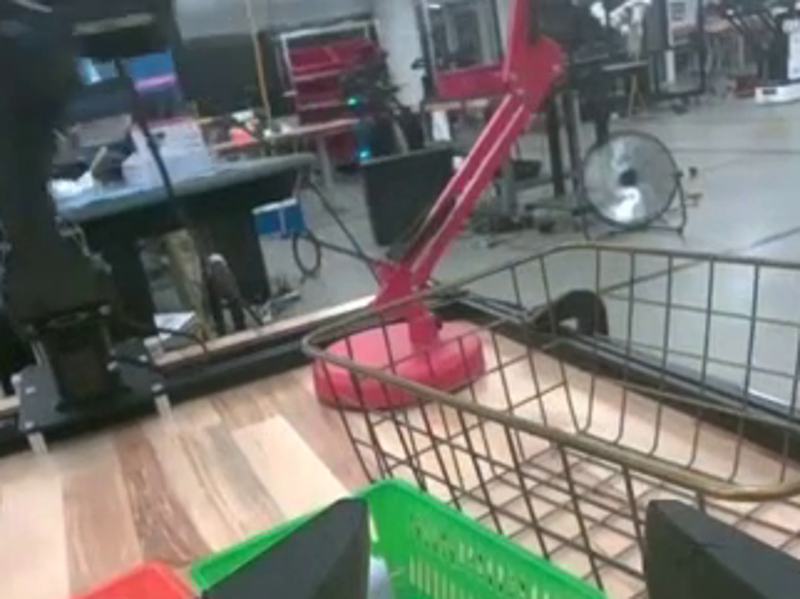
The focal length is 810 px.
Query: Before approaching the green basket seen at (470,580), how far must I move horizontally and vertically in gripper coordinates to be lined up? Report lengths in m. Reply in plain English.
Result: The alignment correction needed for the green basket seen at (470,580) in the end effector's frame is 0.006m right and 0.153m down.
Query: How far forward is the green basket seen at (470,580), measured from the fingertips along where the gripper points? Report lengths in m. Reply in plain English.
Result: The approach depth from the fingertips to the green basket seen at (470,580) is about 0.218m.
